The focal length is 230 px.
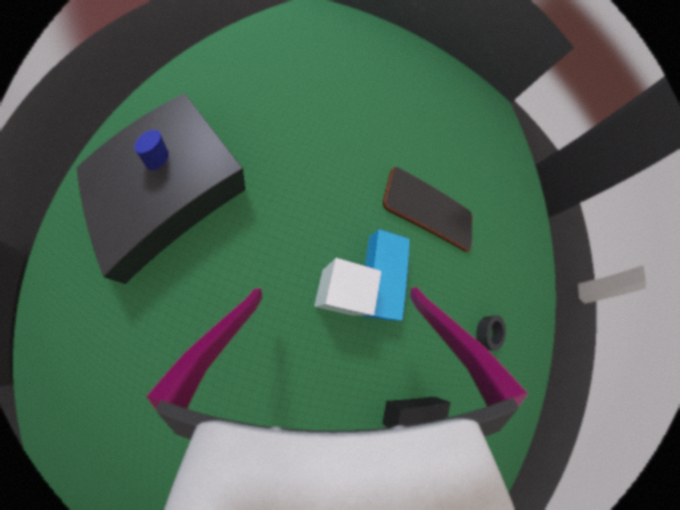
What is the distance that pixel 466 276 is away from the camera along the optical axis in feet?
0.89

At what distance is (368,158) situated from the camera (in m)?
0.27

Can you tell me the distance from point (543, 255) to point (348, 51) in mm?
607

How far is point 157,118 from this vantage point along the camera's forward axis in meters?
0.16

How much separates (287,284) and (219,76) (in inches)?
13.11

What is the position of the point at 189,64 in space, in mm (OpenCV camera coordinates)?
(-257, -325, 236)

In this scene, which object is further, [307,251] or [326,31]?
[326,31]

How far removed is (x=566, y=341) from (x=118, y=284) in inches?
114.06

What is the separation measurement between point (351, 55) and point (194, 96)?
0.32m

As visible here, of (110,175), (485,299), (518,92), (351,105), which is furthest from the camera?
(518,92)

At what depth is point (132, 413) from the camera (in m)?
0.12

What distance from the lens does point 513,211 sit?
357mm

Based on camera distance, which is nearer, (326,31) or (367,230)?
(367,230)

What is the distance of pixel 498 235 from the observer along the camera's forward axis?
318 mm

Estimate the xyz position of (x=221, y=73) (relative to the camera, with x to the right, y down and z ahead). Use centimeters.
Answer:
(-18.5, -28.2, 24.7)

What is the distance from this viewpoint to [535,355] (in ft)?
0.95

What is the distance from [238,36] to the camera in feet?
0.94

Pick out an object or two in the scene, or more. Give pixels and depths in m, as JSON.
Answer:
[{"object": "box", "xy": [415, 411], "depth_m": 0.175}, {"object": "phone", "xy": [428, 209], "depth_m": 0.268}, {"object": "cylinder", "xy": [152, 149], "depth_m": 0.132}, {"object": "block", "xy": [348, 288], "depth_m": 0.172}]
